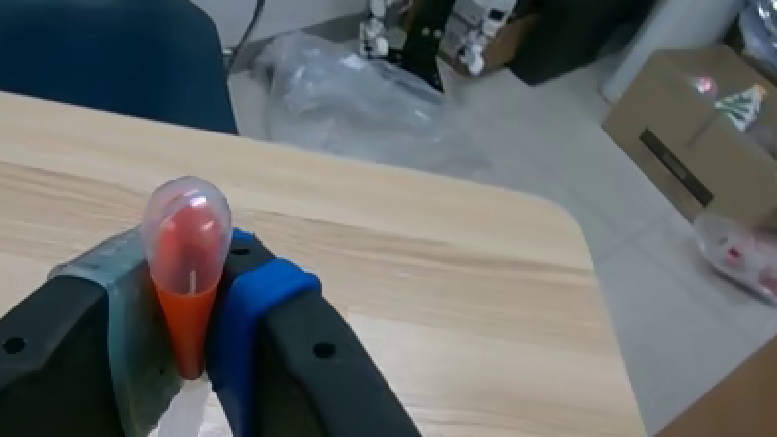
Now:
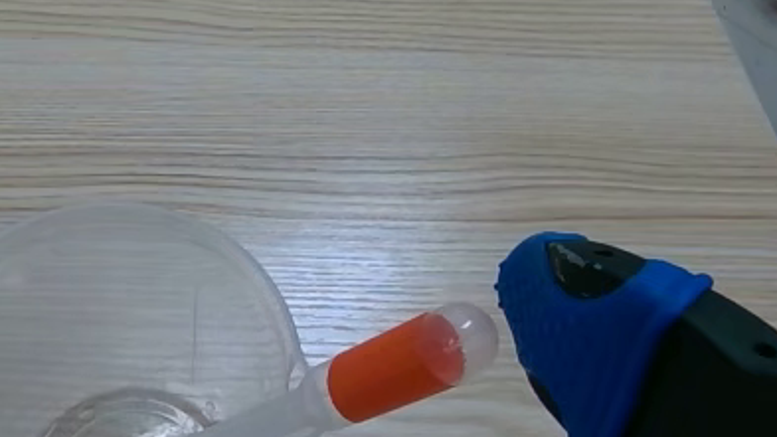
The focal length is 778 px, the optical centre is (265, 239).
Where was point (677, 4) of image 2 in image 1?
[585, 311]
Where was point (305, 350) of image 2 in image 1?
out of view
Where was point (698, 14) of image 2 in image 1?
[598, 319]
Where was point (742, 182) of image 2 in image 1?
out of view
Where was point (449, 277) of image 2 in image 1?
out of view
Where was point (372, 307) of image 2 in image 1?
out of view
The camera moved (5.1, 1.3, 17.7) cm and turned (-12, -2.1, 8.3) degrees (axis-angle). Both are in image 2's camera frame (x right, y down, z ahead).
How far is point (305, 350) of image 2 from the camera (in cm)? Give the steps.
Same point in image 1: out of view, so can't triangulate
Depth by eye: about 25.5 cm
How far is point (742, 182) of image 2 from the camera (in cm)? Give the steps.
Same point in image 1: out of view, so can't triangulate
Depth by eye: about 31.0 cm
